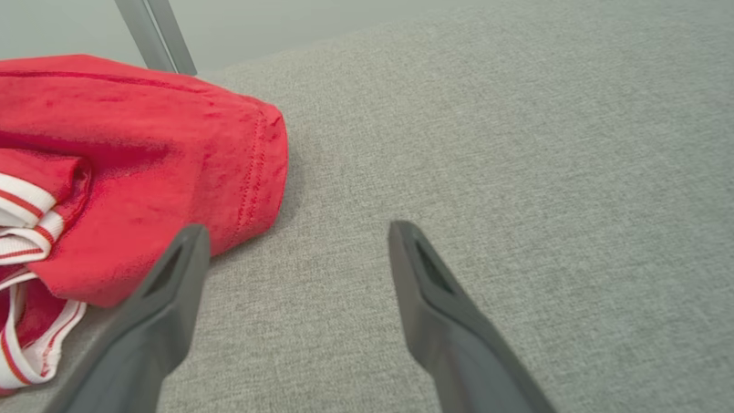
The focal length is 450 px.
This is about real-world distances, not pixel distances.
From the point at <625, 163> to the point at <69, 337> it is 10.4 inches.
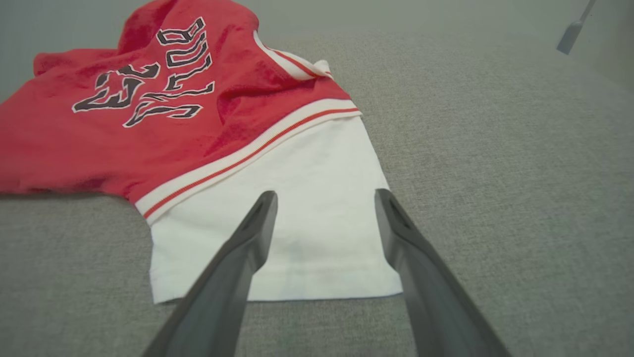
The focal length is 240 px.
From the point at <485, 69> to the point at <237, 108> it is 9.5 inches.
